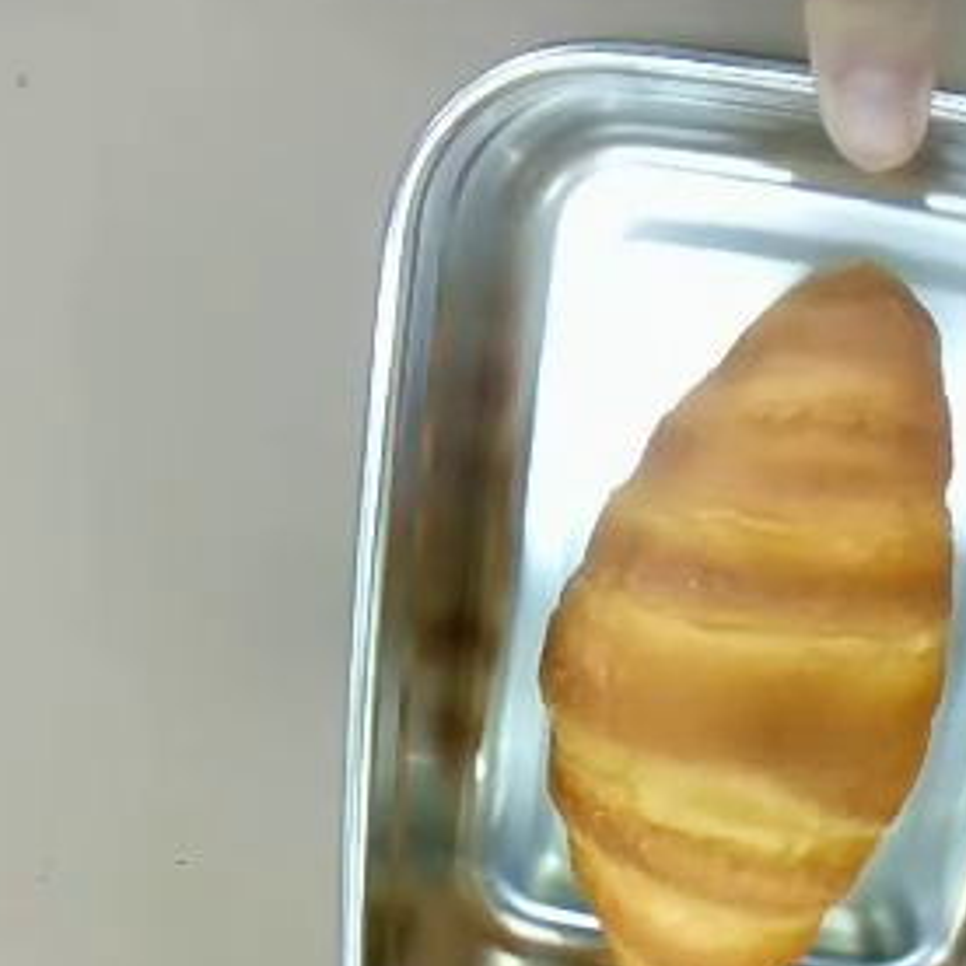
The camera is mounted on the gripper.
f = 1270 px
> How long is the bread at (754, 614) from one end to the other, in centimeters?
It comes to about 12.6 cm.
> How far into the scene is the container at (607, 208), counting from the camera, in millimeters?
Depth: 212 mm.
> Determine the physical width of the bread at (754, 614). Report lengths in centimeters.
My estimate is 6.4 cm.
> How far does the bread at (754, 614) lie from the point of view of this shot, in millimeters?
The camera is 195 mm from the bread at (754, 614).
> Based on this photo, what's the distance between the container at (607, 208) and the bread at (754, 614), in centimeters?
That's roughly 7.8 cm.
